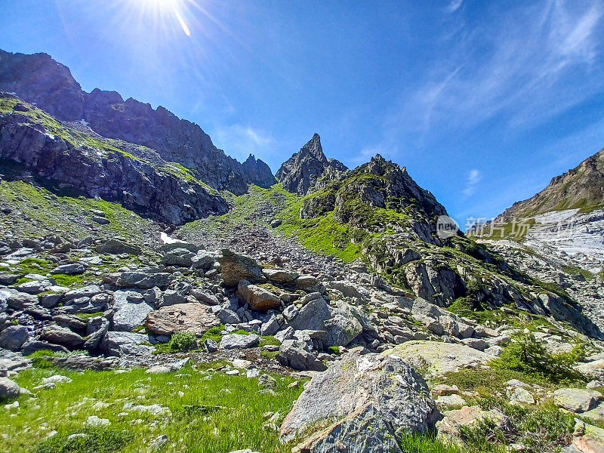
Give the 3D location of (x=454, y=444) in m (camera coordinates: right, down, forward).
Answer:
(3.56, 5.07, 5.92)

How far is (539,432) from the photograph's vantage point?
600 centimetres

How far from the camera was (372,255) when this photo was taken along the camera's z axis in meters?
58.5

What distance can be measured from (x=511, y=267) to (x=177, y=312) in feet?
301

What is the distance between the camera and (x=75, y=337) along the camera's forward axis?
14.7m

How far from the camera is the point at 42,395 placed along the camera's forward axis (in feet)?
28.6

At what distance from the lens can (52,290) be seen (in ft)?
63.0

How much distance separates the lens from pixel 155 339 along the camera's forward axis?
17.3 m

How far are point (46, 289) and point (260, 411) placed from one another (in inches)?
827

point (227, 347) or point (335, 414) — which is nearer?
point (335, 414)

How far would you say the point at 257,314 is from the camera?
23.1m

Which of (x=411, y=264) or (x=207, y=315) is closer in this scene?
(x=207, y=315)

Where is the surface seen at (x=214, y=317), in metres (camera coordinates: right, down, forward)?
(-7.15, 7.46, 20.84)

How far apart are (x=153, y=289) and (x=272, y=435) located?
20.2 metres

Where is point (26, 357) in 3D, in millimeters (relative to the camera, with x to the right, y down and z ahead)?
(-13344, 6352, 12320)

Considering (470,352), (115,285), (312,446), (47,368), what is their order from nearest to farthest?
(312,446)
(47,368)
(470,352)
(115,285)

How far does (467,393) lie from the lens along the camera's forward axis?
9734 millimetres

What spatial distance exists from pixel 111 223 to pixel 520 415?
78.9 metres

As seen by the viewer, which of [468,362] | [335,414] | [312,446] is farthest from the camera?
[468,362]

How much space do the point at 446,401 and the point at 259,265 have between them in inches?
851

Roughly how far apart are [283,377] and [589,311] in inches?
4176

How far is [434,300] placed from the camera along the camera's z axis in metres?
43.8
